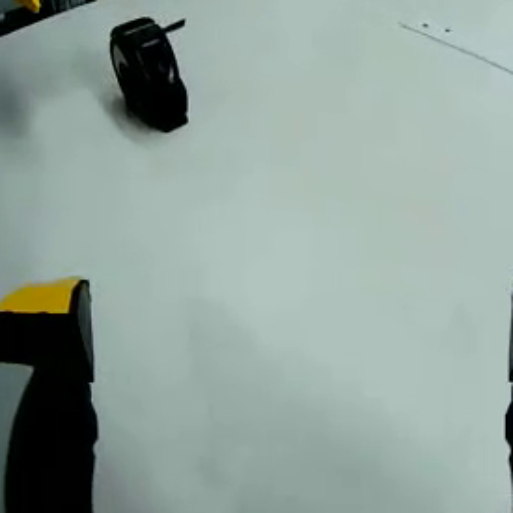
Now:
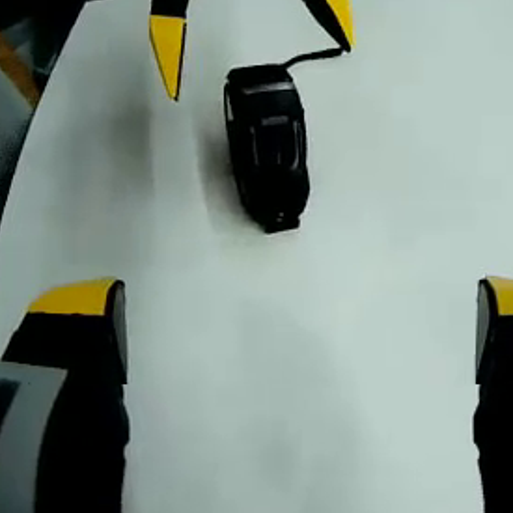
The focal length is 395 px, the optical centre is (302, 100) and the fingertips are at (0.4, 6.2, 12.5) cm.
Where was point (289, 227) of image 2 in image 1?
[181, 124]
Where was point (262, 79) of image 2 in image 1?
[135, 25]
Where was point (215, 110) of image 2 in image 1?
[103, 81]
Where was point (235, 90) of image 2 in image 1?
[119, 37]
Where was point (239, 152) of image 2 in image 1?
[133, 80]
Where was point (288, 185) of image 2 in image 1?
[171, 93]
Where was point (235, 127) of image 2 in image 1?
[126, 64]
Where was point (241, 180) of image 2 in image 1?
[137, 100]
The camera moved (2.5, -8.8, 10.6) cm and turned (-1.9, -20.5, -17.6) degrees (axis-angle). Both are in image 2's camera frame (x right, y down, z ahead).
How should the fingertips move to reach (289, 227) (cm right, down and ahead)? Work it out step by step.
Match in image 1: (181, 124)
Lens distortion: small
Without the rotation = (181, 124) rotated by (1.9, 20.5, 17.6) degrees = (324, 95)
Shift in y = 95 - 227 = -132 px
Pixels from centre = 95 - 100 = -5 px
Depth = (focal length * move down - pixels from centre * move ahead) / shift = (395 * (-8.8) - (-5) * 10.6) / (-132) = (-3476 - (-53)) / (-132) = -3423 / (-132) = 25.9 cm
Right of the camera: about -0.9 cm
Down from the camera: about 8.7 cm
Offset = (right, down, depth) - fingertips = (-0.9, 8.7, 25.9) - (0.4, 6.2, 12.5) = (-1.3, 2.5, 13.4) cm
Between the fingers? no
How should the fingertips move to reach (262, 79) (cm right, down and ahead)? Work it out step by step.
Match in image 1: (135, 25)
Lens distortion: too large to triangulate
Estimated depth: about 24.5 cm
Right of the camera = (x - centre x) * depth / focal length = (262 - 302) * 24.5 / 395 = -2.5 cm
Down from the camera = (y - centre y) * depth / focal length = (79 - 100) * 24.5 / 395 = -1.3 cm
Offset = (right, down, depth) - fingertips = (-2.5, -1.3, 24.5) - (0.4, 6.2, 12.5) = (-2.9, -7.5, 12.0) cm
Between the fingers? no
